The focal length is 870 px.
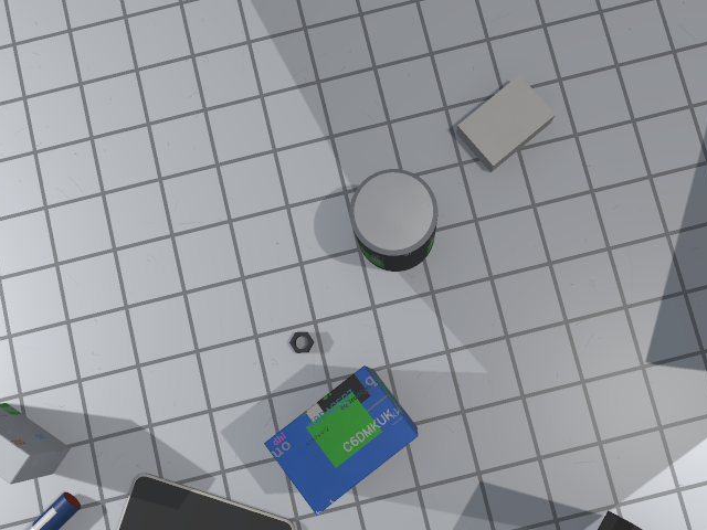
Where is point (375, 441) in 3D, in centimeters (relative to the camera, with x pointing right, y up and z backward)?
(1.6, -13.2, -65.2)

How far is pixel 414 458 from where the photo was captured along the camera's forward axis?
0.800 m

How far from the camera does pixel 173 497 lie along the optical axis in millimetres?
802

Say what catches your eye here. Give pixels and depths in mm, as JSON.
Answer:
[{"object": "block", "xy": [505, 123], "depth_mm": 811}, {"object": "can", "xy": [394, 219], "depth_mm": 720}, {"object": "box", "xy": [343, 438], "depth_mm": 653}]

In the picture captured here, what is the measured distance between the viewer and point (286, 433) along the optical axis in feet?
2.155

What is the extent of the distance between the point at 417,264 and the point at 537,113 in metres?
0.182

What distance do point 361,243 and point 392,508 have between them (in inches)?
9.91

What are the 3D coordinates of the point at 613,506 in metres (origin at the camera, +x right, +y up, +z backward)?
(0.237, -0.220, -0.782)

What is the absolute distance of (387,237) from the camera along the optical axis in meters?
0.719

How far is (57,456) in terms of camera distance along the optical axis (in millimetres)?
802

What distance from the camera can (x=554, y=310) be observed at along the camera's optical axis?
810 mm

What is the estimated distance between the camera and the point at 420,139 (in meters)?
0.841

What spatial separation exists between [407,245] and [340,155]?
16.7 centimetres

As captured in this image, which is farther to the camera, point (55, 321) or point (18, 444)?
point (55, 321)

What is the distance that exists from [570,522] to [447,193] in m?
0.325

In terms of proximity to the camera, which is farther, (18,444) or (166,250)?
(166,250)

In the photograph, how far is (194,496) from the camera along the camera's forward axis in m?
0.801
